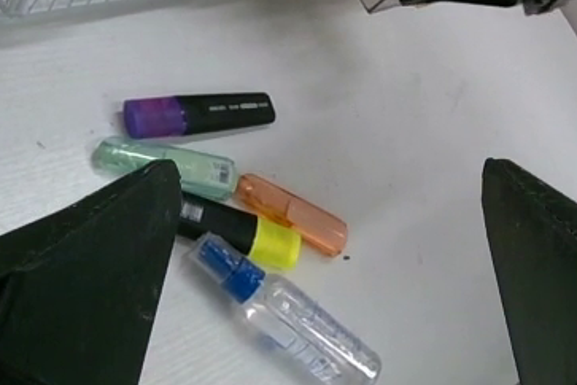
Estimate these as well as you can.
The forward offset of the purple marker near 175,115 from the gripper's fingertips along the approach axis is 6 inches.
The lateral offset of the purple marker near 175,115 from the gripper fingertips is 4 inches left.
